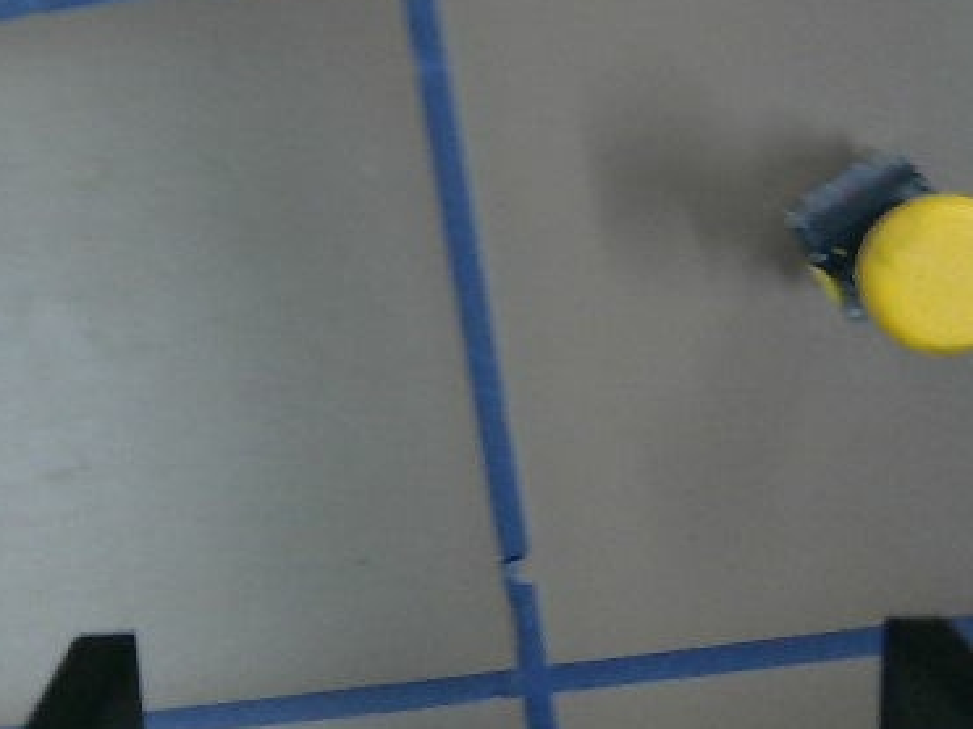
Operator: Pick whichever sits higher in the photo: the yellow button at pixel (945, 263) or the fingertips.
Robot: the yellow button at pixel (945, 263)
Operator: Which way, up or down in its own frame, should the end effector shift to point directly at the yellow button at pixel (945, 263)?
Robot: up
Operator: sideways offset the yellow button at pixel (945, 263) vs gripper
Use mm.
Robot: 113 mm to the right
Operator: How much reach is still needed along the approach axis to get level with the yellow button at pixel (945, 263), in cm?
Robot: 13.2 cm
